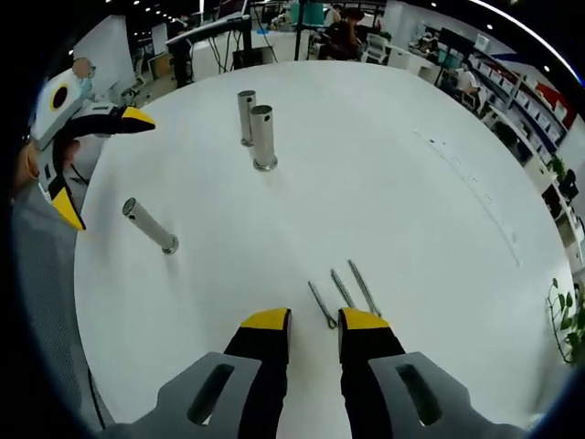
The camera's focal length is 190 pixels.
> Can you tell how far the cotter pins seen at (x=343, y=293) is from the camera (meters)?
approx. 0.133 meters
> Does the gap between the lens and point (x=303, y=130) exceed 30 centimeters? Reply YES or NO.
NO
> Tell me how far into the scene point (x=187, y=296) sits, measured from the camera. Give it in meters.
approx. 0.121 meters
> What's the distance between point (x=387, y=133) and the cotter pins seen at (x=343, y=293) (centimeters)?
approx. 23.7 centimeters
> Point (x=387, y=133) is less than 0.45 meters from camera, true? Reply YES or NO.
YES
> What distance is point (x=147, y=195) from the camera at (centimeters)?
approx. 16.5 centimeters
